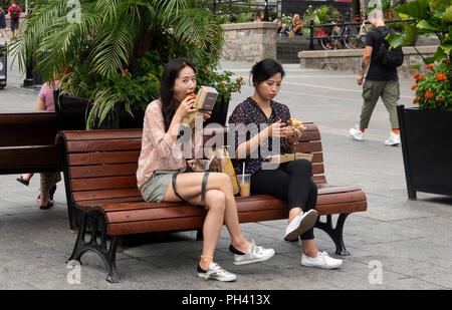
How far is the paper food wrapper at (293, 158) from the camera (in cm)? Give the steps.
Endpoints: (267, 159), (313, 156)
True span ≈ 31.3 cm
Apparent span = √((313 - 267)² + (159 - 156)²) = 46 px
Focal length ≈ 1220 px
Distance from the camera = focal length · true span / apparent span = 1220 · 31.3 / 46 = 830.1 cm
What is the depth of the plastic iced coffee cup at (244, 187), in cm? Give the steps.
Endpoints: (243, 174), (245, 197)
True span ≈ 16.0 cm
Apparent span = √((245 - 243)² + (197 - 174)²) = 23 px
Distance from the camera = focal length · true span / apparent span = 1220 · 16.0 / 23 = 848.7 cm
